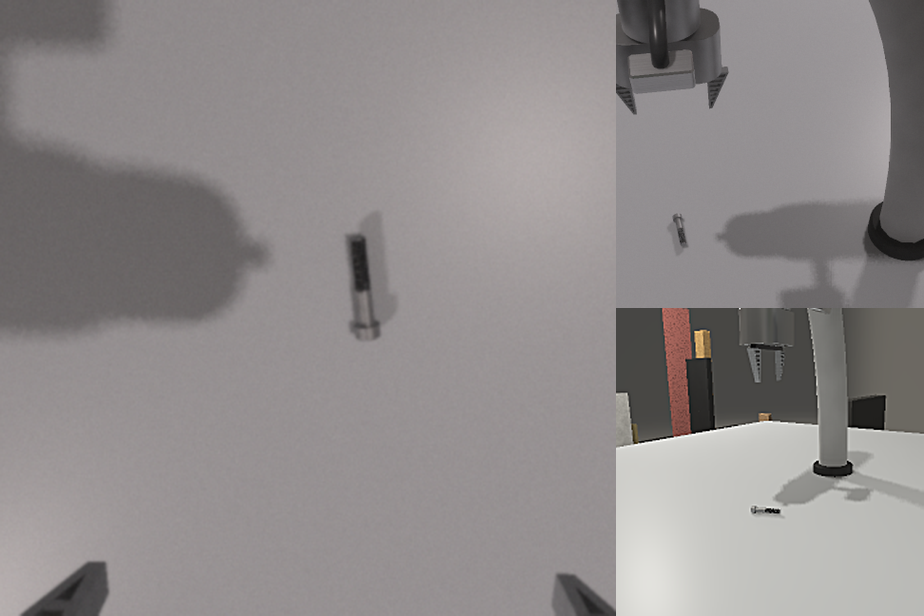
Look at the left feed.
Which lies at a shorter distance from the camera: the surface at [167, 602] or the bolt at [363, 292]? the bolt at [363, 292]
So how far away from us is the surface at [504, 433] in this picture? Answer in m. about 0.329 m
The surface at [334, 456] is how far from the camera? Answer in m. about 0.338 m
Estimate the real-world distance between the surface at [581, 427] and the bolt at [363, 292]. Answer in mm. about 133 mm
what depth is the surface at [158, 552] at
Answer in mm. about 362 mm
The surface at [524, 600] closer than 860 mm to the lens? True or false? true
